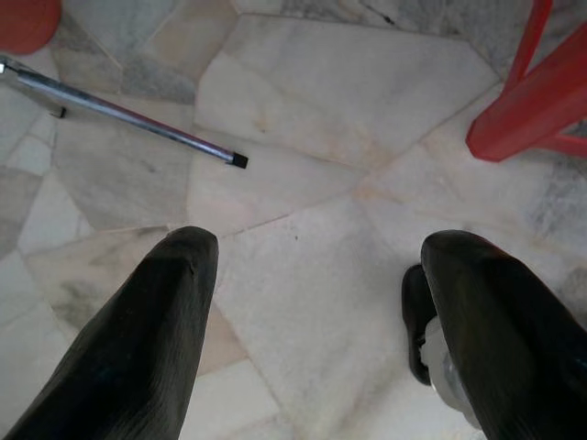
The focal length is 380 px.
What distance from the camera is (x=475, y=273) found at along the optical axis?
7.5cm

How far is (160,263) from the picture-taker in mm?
73

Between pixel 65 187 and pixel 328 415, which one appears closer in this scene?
pixel 328 415

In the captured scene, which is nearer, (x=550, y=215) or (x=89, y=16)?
(x=550, y=215)

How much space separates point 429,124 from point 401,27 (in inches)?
7.15

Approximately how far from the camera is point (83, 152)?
757mm

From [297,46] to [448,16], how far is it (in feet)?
0.88

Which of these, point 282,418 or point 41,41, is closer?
point 282,418

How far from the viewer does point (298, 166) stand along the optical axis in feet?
2.23

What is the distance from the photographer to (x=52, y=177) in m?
0.77

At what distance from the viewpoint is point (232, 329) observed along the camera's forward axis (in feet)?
2.25

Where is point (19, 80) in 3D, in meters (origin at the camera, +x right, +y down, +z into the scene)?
(-0.319, -0.163, 0.429)

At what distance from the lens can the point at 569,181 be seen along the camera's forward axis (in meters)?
0.61

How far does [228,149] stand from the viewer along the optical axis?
699 mm

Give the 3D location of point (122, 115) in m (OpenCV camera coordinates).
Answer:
(-0.247, -0.150, 0.529)

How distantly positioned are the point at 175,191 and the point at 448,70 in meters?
0.54

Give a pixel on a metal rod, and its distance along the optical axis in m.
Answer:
(118, 111), 0.527 m

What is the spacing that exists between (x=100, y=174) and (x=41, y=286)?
0.866 ft
